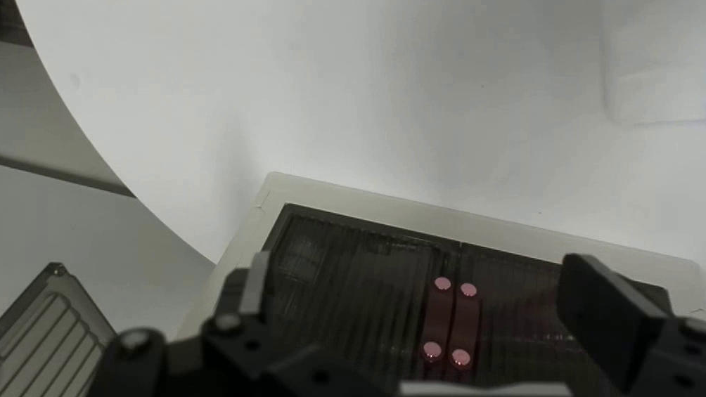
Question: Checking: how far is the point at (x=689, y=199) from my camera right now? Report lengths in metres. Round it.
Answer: roughly 0.47 m

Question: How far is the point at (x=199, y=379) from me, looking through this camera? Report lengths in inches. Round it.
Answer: roughly 4 in

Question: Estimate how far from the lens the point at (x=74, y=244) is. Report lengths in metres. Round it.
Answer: roughly 0.82 m

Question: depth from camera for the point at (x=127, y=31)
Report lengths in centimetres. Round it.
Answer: roughly 52 cm

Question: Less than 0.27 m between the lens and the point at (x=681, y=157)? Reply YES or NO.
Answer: NO

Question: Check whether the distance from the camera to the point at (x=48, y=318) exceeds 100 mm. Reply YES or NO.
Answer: YES

